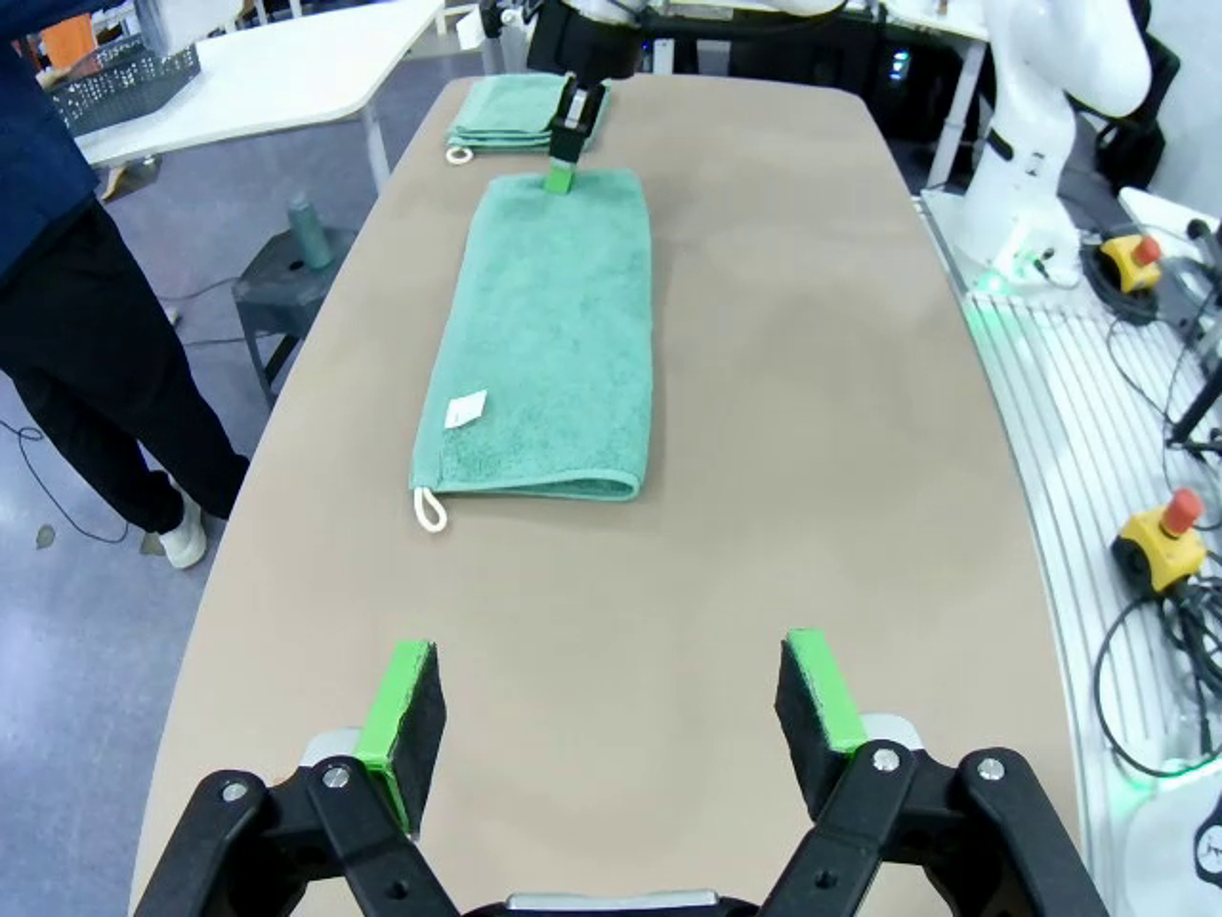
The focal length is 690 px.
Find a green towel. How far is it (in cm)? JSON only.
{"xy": [548, 329], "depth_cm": 56.5}
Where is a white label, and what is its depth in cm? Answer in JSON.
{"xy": [464, 409], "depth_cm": 51.5}
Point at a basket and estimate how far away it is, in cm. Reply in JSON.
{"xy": [121, 81], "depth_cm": 95.0}
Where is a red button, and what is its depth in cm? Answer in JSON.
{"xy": [1186, 507], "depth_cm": 50.1}
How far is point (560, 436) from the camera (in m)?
0.50
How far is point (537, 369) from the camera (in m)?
0.54
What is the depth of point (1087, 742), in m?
0.48
